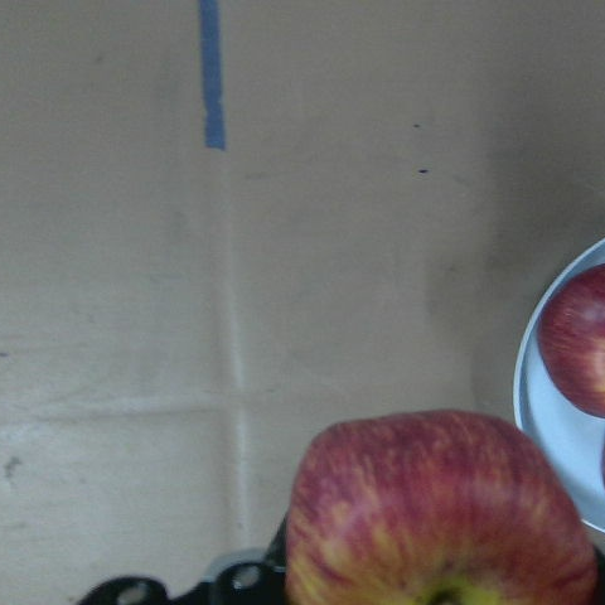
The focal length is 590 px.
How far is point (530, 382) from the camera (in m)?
0.318
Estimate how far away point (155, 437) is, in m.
0.316
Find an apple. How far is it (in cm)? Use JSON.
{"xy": [431, 507], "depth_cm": 11.0}
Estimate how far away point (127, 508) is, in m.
0.319
